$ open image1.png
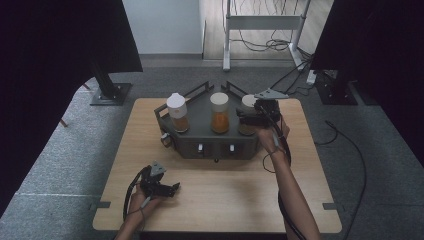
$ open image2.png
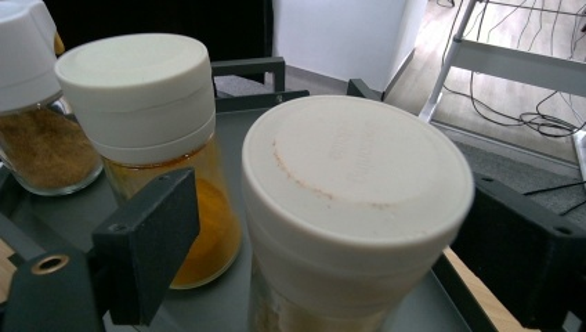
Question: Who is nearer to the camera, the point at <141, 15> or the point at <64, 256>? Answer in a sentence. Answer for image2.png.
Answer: The point at <64, 256> is the nearer one.

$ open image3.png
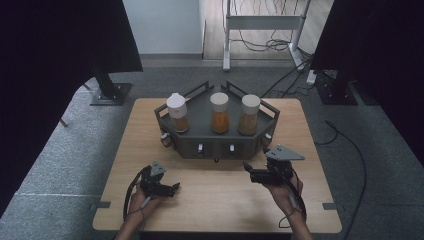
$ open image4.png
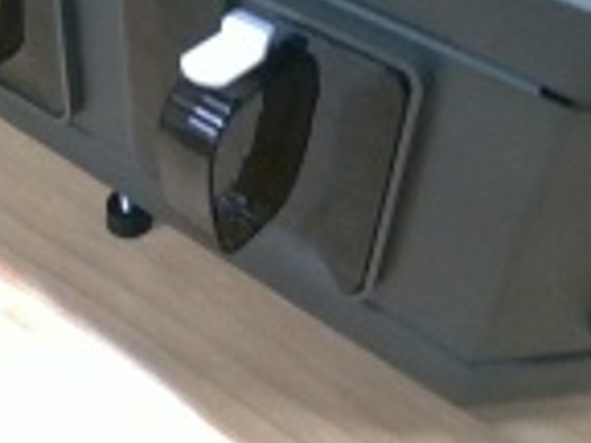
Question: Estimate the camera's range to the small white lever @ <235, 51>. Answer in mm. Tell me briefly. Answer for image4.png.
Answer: Estimated at 180 mm.

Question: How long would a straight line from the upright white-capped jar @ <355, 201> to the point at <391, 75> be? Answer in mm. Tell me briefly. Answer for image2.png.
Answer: Estimated: 2172 mm.

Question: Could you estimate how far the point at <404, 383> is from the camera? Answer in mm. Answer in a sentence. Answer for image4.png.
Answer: The point at <404, 383> sits about 263 mm away.

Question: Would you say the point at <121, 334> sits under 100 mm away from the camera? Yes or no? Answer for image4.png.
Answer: No.

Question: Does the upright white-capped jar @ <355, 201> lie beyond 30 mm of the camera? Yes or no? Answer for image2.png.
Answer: Yes.

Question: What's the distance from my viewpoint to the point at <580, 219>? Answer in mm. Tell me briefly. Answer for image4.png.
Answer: Estimated at 181 mm.

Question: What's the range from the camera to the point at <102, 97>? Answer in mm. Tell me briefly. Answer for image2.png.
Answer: Looks like 96 mm.

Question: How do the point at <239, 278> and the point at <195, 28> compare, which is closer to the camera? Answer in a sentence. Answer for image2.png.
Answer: The point at <239, 278> is in front.

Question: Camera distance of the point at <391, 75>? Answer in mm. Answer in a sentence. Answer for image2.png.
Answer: I'd say 2042 mm.

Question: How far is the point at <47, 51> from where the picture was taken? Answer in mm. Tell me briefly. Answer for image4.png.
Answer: Estimated at 243 mm.

